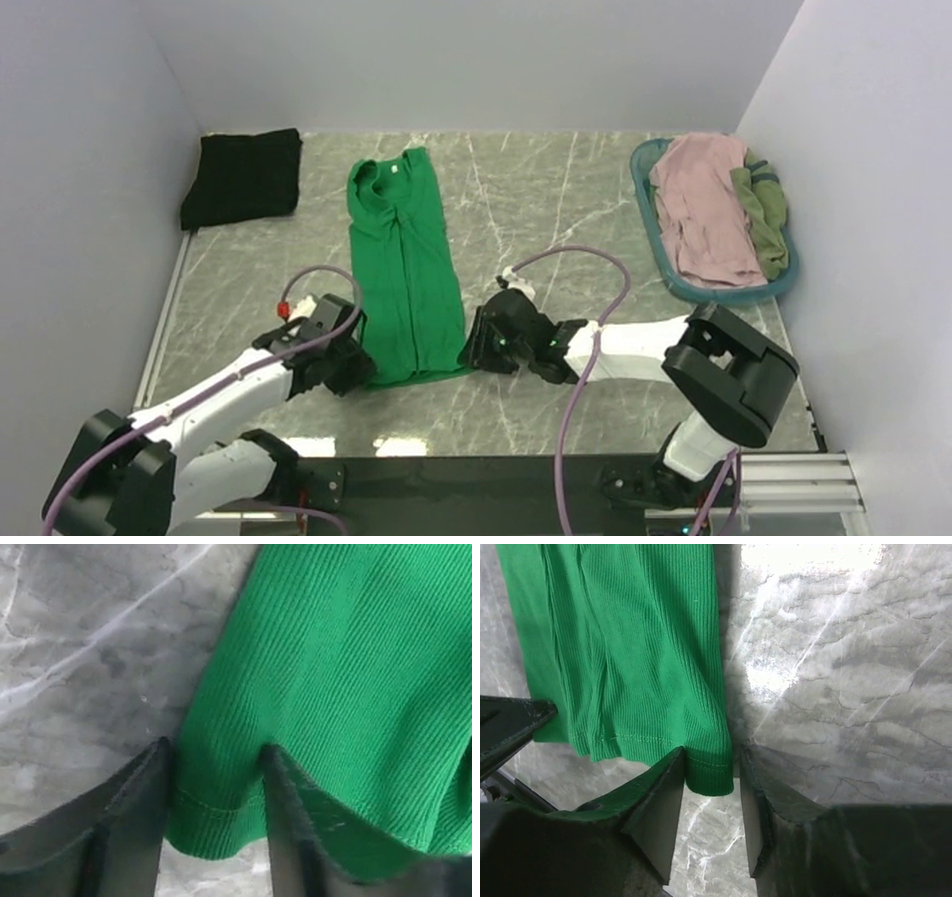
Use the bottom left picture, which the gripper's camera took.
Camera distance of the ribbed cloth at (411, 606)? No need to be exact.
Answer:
0.14 metres or so.
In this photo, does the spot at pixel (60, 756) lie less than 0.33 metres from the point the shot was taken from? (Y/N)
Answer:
Y
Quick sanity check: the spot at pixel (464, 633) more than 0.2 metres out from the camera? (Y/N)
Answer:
N
